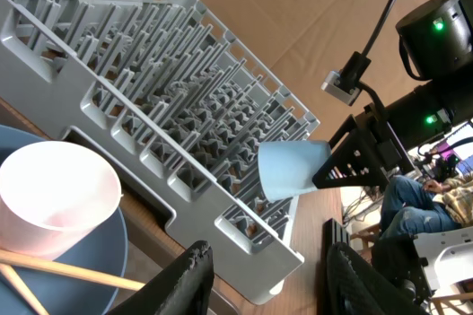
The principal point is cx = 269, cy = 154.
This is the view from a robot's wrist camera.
What are the coordinates, in inches, of the cup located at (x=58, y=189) in a camera-centered frame with axes x right, y down, z forward?
[-6.6, 1.1, 9.1]
